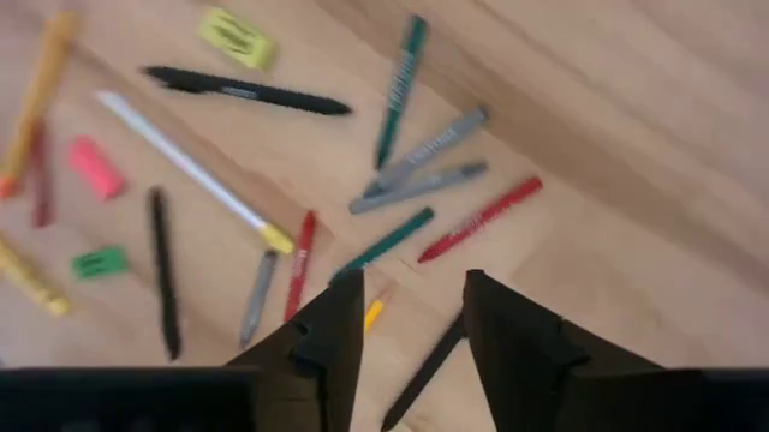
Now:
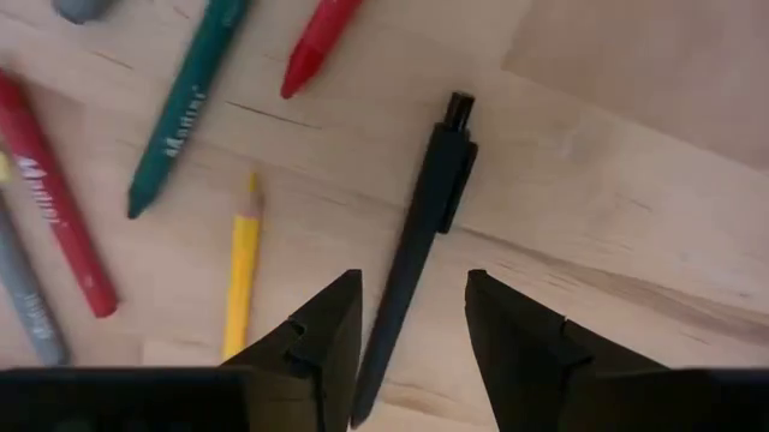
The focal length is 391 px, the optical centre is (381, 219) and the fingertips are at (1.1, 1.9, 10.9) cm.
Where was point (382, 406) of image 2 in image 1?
[402, 425]
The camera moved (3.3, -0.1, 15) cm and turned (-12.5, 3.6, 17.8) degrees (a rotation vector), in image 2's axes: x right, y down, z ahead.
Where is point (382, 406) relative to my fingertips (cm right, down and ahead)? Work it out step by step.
In image 1: (402, 425)
Lens distortion: small
With the camera's turn undone = (402, 425) rotated by (12.5, -3.6, -17.8) degrees = (421, 315)
Parallax in y = 315 - 406 = -91 px
Pixels from centre = 315 - 219 = 96 px
Depth = (focal length · move down - pixels from centre · move ahead) / parallax = (391 · (-0.1) - 96 · 15) / (-91) = (-39.1 - 1440) / (-91) = -1479.1 / (-91) = 16.3 cm
Right of the camera = (x - centre x) · depth / focal length = (382 - 381) · 16.3 / 391 = 0.0 cm
Down from the camera = (y - centre y) · depth / focal length = (406 - 219) · 16.3 / 391 = 7.8 cm
Offset = (right, down, depth) - fingertips = (0.0, 7.8, 16.3) - (1.1, 1.9, 10.9) = (-1.1, 5.9, 5.4) cm
If I closed now, would that point be between the fingertips? no
